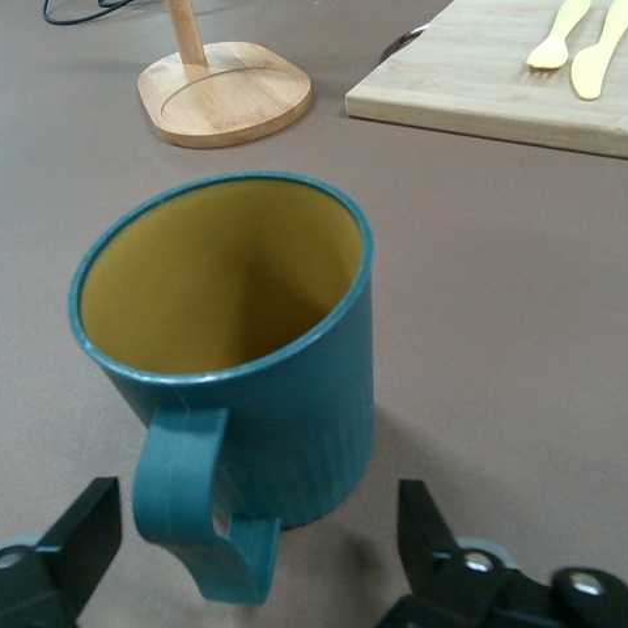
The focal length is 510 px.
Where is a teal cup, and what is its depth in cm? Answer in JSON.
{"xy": [221, 301], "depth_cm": 18.9}
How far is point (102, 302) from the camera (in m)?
0.15
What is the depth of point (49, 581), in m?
0.10
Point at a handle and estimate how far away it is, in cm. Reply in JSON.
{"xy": [232, 565], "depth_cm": 12.5}
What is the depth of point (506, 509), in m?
0.17
